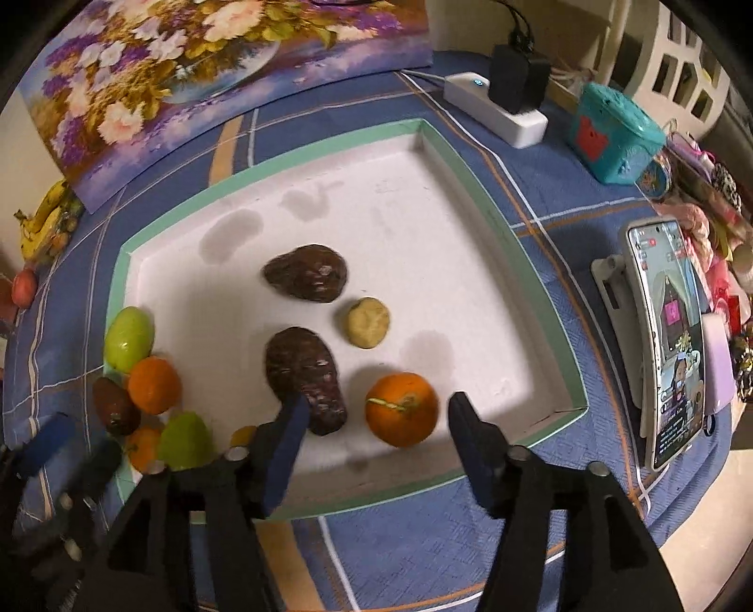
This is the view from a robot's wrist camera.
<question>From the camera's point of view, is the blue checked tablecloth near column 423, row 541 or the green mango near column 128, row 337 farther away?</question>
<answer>the green mango</answer>
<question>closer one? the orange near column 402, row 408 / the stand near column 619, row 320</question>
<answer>the orange</answer>
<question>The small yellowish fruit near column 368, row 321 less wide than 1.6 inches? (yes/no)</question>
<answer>yes</answer>
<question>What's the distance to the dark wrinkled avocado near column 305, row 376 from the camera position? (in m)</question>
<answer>0.130 meters</answer>
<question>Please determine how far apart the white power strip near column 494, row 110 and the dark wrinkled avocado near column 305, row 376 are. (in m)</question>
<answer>0.277 meters</answer>
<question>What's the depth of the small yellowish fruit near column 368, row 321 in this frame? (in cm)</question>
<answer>14.3 centimeters</answer>
